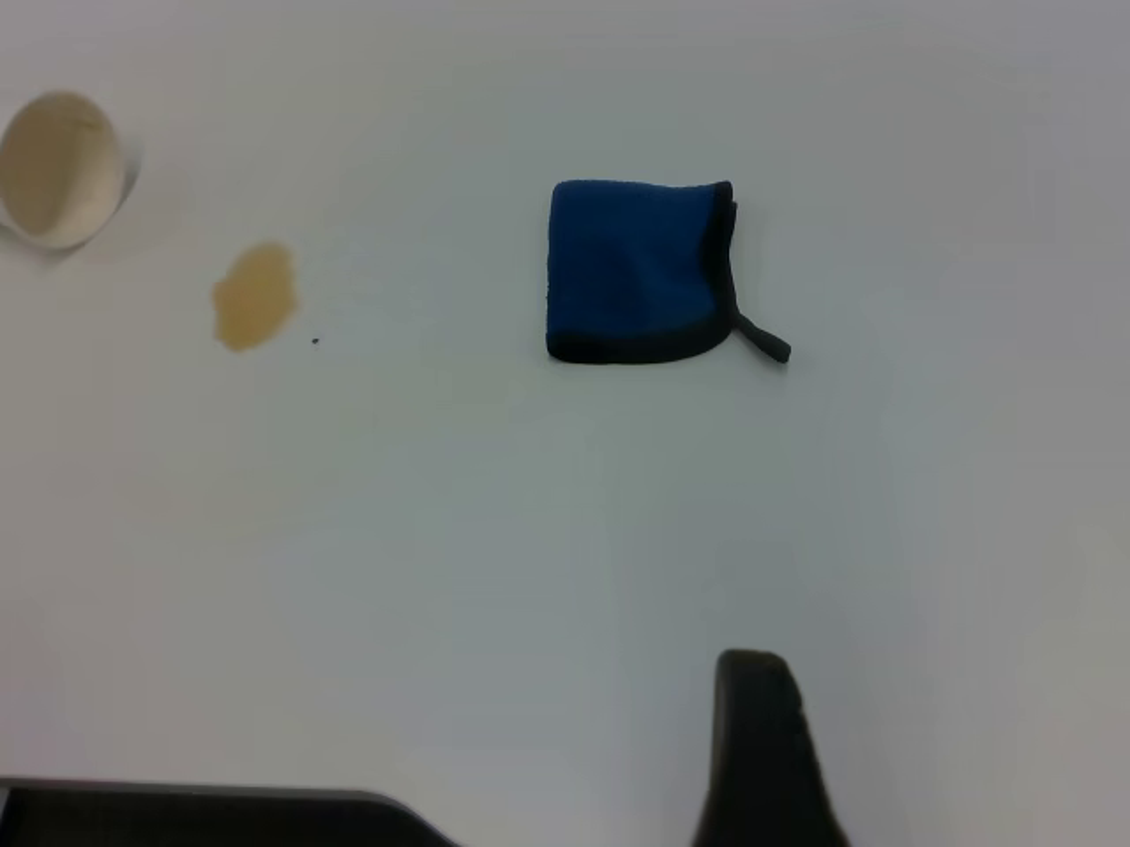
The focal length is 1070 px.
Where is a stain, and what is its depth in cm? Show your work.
Location: (255, 297)
Opposite edges: (212, 301), (297, 292)
Span in pixels = sqrt((297 - 212)**2 + (301 - 292)**2) = 85 px
Real span ~ 4.8 cm
Distance from the camera = focal length * real span / span in pixels = 1070 * 4.8 / 85 = 60.4 cm
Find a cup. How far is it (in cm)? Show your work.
Location: (60, 170)
Opposite edges: (67, 90), (67, 251)
Span in pixels = 251 - 90 = 161 px
Real span ~ 9.2 cm
Distance from the camera = focal length * real span / span in pixels = 1070 * 9.2 / 161 = 61.1 cm
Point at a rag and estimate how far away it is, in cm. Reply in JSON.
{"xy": [636, 270], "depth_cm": 60.0}
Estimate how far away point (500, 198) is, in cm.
65.0
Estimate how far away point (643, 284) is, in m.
0.594
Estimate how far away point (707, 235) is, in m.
0.609
